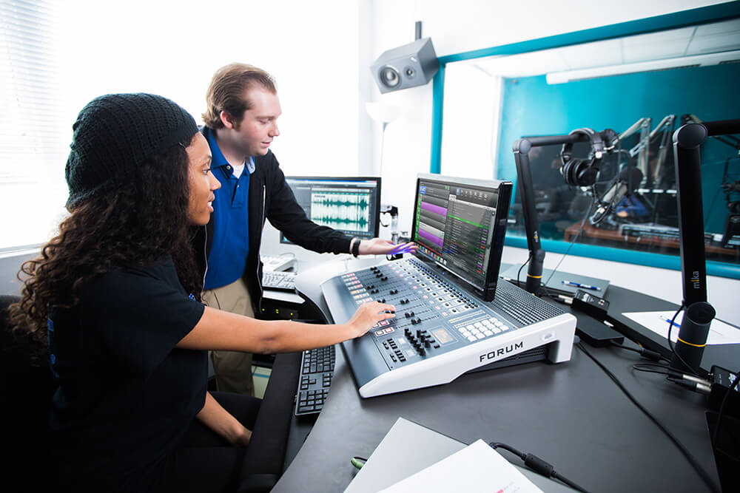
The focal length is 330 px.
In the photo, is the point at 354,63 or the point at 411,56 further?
the point at 354,63

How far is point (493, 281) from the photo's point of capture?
2.93 ft

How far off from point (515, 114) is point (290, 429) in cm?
299

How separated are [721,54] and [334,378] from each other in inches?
119

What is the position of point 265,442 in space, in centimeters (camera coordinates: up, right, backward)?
(-42, -22, -71)

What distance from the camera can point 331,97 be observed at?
2.68 m

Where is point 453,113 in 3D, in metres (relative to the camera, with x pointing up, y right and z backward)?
(1.02, 0.64, -2.53)

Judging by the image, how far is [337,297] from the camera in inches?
44.4

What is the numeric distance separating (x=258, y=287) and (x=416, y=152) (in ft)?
5.58

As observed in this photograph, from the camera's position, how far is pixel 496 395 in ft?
2.31

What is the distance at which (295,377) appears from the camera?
3.09 ft

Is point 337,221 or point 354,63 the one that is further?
point 354,63

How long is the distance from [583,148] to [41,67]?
12.8ft

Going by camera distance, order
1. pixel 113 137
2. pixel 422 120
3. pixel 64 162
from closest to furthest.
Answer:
1. pixel 113 137
2. pixel 64 162
3. pixel 422 120

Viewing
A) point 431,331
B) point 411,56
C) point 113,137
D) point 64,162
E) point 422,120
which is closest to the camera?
point 113,137

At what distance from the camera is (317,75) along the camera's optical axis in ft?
8.54

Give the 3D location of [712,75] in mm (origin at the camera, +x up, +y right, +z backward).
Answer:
(1169, 2331, -2254)

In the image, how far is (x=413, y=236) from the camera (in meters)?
1.36

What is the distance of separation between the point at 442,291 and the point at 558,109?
271 cm

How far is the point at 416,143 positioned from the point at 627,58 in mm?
1510

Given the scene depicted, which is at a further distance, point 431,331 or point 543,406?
point 431,331

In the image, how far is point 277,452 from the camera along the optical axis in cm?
69

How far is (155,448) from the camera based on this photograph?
75 centimetres
